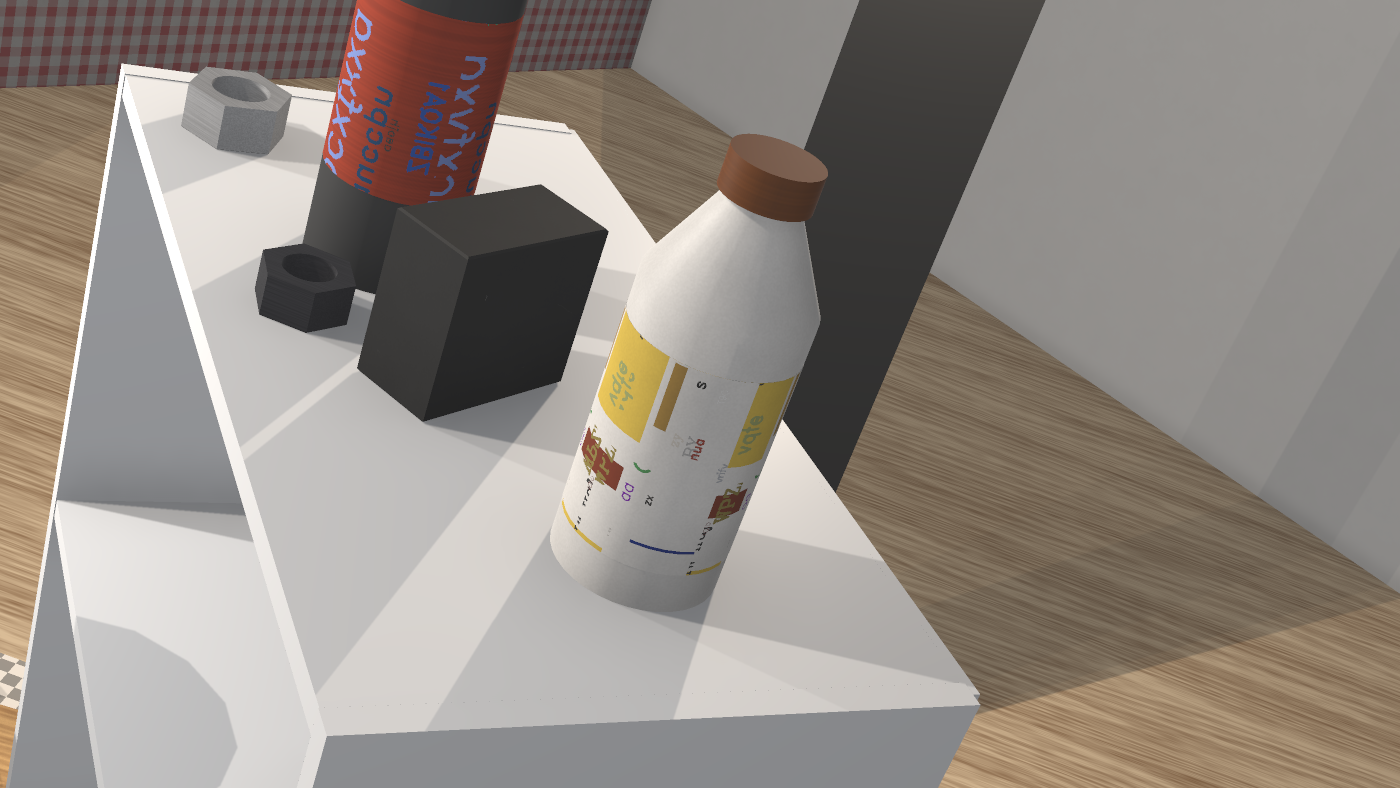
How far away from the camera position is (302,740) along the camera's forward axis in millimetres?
786

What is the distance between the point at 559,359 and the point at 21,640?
1728mm

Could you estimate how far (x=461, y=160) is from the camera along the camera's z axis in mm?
649

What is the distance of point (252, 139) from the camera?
0.733m

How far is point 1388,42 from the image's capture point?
327.7 cm

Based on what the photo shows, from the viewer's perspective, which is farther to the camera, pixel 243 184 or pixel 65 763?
pixel 65 763

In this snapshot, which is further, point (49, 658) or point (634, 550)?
point (49, 658)

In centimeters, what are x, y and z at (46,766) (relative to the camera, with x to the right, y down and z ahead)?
(-36.7, 20.9, 97.1)

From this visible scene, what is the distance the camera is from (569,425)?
2.064ft

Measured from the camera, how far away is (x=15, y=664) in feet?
3.650

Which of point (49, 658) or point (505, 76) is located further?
point (49, 658)

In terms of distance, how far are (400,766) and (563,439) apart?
173 mm

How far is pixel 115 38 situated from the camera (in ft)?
11.518

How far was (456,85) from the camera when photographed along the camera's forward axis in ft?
2.060

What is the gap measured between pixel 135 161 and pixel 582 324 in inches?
9.50

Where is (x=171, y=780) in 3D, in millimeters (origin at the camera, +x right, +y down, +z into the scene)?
(-227, 166, 741)

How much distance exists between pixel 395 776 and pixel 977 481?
9.411ft
